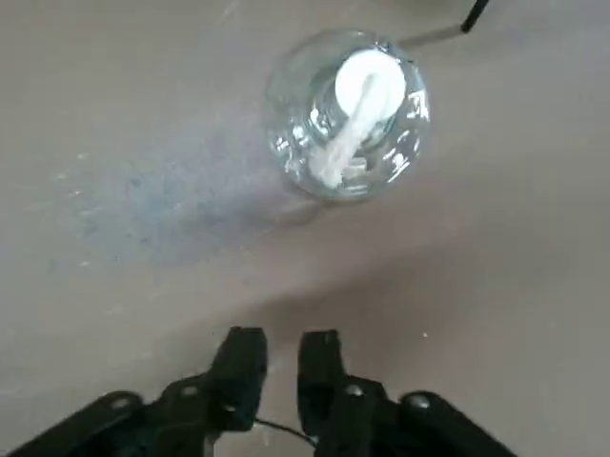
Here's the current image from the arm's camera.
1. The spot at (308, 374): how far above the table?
approximately 4.5 inches
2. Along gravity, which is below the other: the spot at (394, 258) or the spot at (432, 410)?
the spot at (394, 258)
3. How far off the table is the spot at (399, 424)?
approximately 5.2 inches
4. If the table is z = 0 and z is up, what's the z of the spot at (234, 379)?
approximately 4.7 inches
